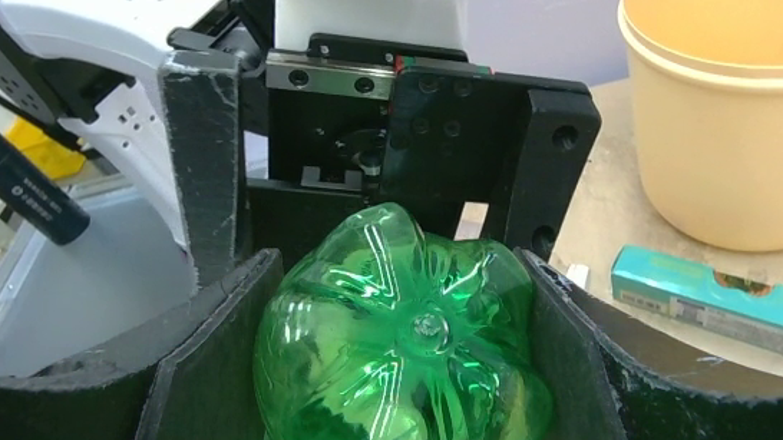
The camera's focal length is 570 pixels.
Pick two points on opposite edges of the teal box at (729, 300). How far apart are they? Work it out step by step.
True size ≈ 5.4 cm
Edges: (720, 333), (736, 276)
Apparent size = √((736 - 720)² + (333 - 276)²) = 59 px
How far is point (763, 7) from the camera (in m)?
0.575
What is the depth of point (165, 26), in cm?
31.1
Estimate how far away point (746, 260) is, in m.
0.559
